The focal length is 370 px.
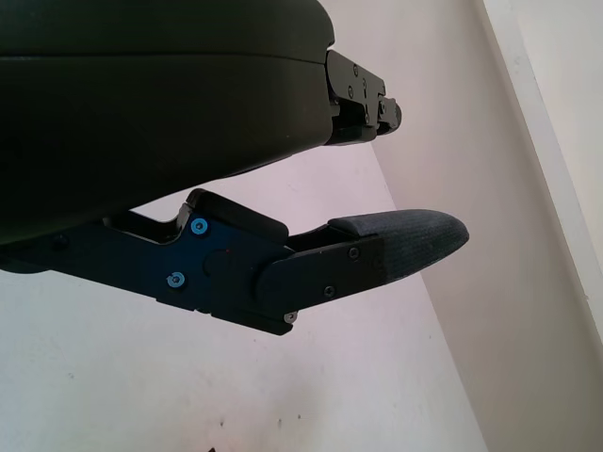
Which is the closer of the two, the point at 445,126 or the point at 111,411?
the point at 111,411

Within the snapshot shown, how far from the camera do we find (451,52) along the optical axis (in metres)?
0.505

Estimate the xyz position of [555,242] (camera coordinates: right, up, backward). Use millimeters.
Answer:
(344, -28, -496)

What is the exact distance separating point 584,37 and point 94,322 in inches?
24.56

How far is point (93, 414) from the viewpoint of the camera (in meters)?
0.161

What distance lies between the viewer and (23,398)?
0.142 m

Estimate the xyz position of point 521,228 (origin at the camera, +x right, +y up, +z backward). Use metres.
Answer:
(0.310, -0.009, -0.516)

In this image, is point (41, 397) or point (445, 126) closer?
point (41, 397)

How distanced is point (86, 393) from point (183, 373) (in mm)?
54

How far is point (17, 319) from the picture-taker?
0.150m

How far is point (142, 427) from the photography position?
0.177m

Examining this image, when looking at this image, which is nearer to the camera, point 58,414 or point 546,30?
point 58,414

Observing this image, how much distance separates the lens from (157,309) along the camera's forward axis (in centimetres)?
20.7

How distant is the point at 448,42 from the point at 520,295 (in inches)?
14.64

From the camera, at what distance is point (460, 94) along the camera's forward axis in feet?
1.686

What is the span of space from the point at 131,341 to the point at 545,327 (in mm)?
561

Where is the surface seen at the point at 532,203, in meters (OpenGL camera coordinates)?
(0.316, 0.025, -0.501)

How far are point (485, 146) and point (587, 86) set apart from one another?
0.470 ft

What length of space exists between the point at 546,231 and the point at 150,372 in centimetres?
52.0

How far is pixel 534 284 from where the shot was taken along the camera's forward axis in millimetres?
519

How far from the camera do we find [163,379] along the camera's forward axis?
0.195 meters
